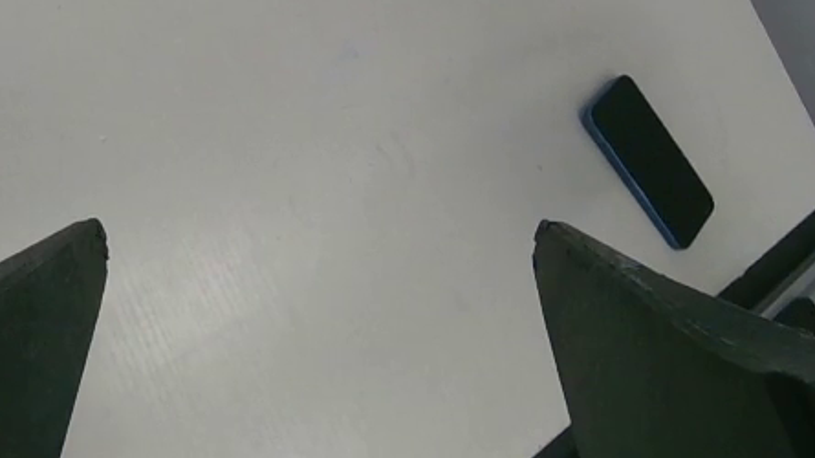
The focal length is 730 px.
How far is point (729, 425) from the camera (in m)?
0.078
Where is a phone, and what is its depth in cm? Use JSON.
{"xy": [621, 119], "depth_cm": 60.3}
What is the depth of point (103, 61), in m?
0.426
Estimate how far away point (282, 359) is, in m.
0.430
